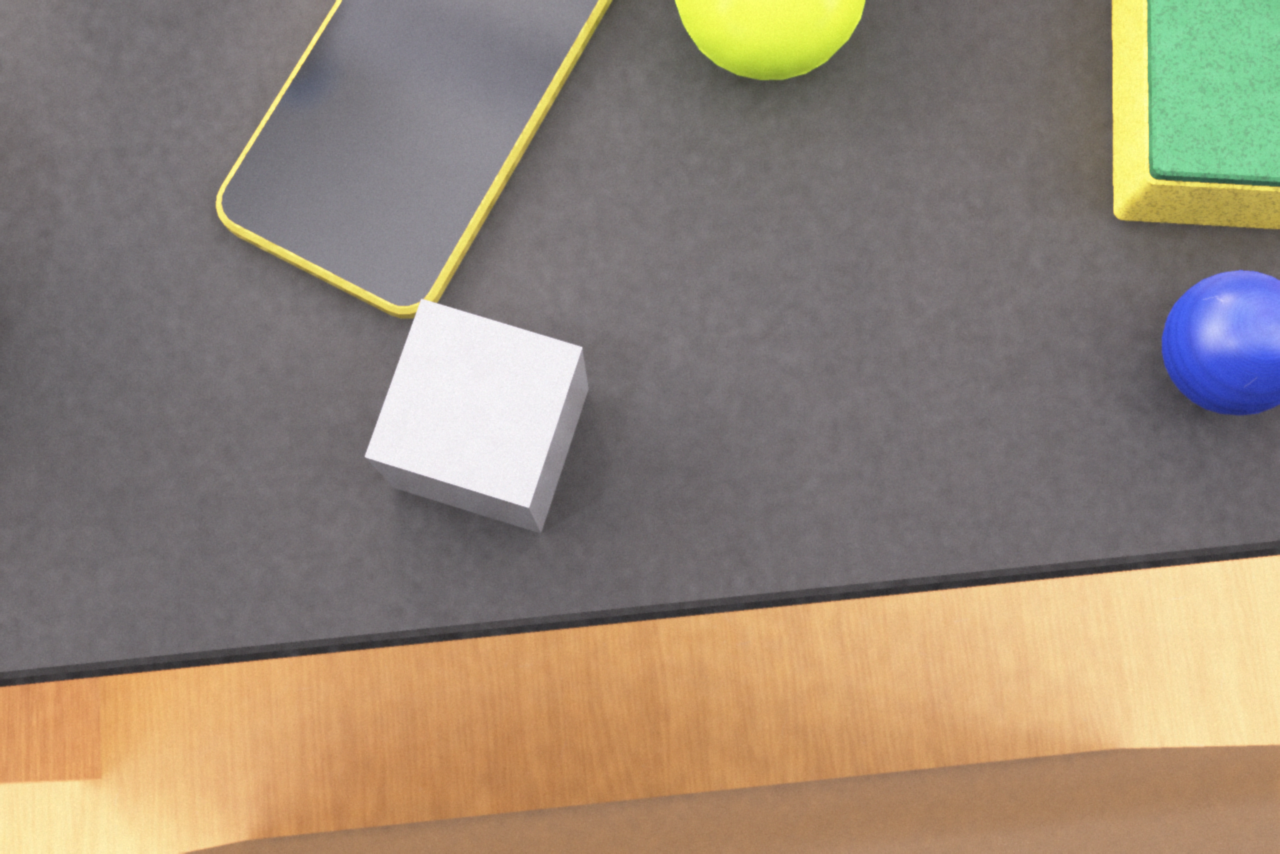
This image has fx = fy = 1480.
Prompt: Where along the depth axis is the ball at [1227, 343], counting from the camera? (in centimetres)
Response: Roughly 42.1 cm from the viewpoint.

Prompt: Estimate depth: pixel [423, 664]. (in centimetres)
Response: Around 136.1 cm.

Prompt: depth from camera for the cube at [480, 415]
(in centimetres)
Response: The depth is 40.9 cm.

